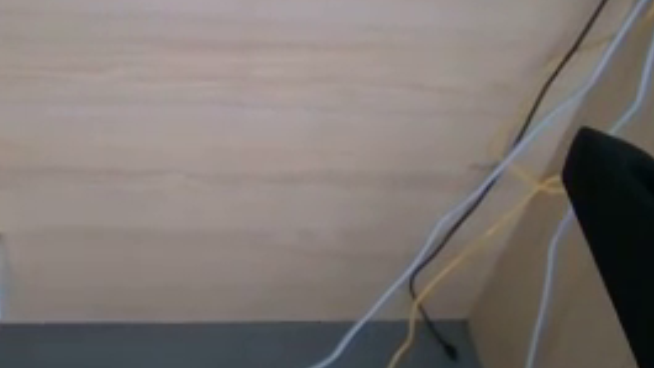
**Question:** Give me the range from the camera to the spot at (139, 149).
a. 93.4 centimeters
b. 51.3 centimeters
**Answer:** a

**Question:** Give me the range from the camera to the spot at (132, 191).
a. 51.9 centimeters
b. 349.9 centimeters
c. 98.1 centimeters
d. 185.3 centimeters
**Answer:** c

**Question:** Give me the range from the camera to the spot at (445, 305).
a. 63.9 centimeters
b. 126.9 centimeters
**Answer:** b

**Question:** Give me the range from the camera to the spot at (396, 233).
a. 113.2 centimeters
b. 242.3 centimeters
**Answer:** a

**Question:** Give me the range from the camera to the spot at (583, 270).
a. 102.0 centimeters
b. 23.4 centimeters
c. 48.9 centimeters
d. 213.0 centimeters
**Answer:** a

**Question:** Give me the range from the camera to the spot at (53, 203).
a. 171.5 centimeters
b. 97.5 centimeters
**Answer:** b

